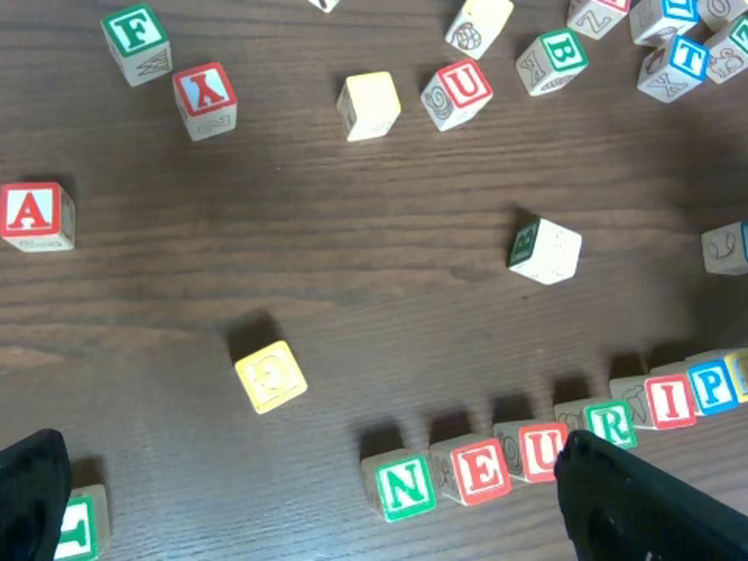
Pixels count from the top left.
Suppose each object is pasted where the other one was. Is the green-faced block seen at x=407, y=496 now to the left or right of the blue-faced cube seen at x=673, y=67?
right
To wedge a folded napkin into the gap between the yellow-faced cube seen at x=271, y=379 and the green-faced block seen at x=407, y=496, which side of the yellow-faced cube seen at x=271, y=379 should it go against, from the camera's view: left or right?
right
Scanning the image column by column from left to right, which do you reach first, the yellow cube seen at x=370, y=108 or the blue-faced cube seen at x=673, y=67?
the yellow cube
